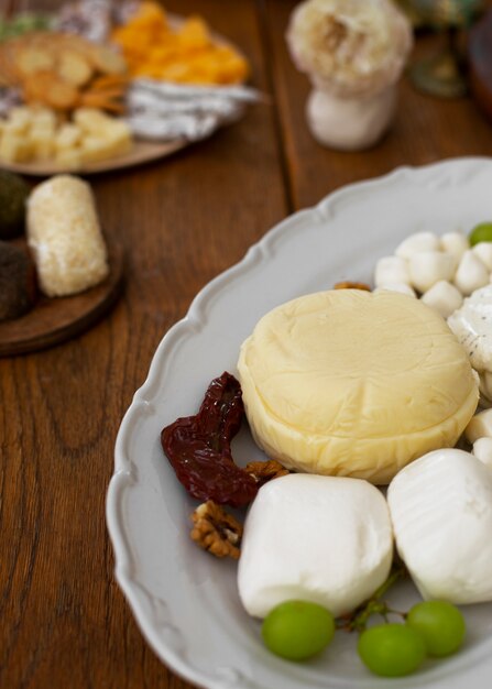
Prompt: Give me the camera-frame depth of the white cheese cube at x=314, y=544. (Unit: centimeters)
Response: 49.6

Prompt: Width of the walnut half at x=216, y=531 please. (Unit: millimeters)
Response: 18

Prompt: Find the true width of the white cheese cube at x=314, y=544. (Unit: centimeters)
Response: 5.6

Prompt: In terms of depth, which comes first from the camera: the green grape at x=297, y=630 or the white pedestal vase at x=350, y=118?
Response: green grape

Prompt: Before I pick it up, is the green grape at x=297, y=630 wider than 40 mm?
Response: no

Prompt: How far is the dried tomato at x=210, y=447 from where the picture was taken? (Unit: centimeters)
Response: 55.1

